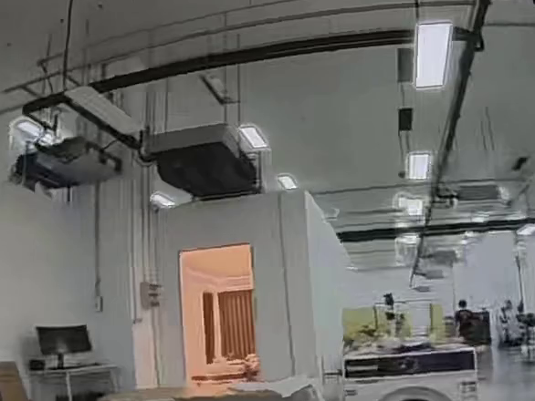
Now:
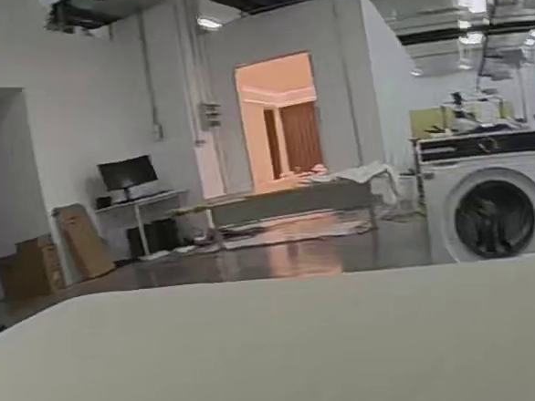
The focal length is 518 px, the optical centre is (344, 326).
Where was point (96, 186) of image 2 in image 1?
[31, 347]
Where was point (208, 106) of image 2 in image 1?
[150, 285]
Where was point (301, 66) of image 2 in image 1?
[243, 256]
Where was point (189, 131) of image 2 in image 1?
[129, 308]
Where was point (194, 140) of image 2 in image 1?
[133, 318]
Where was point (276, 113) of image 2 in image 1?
[215, 297]
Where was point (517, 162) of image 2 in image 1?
[436, 382]
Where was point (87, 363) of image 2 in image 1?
out of view
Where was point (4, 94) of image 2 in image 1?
out of view
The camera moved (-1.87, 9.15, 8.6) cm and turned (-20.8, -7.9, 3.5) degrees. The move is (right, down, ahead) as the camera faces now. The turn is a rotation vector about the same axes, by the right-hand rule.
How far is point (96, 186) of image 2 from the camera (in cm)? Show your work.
In image 1: (31, 347)
Lens distortion: too large to triangulate
Depth by eye ≈ 578.9 cm
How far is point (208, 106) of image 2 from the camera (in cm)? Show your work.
In image 1: (150, 285)
Lens distortion: too large to triangulate
Depth by eye ≈ 678.2 cm
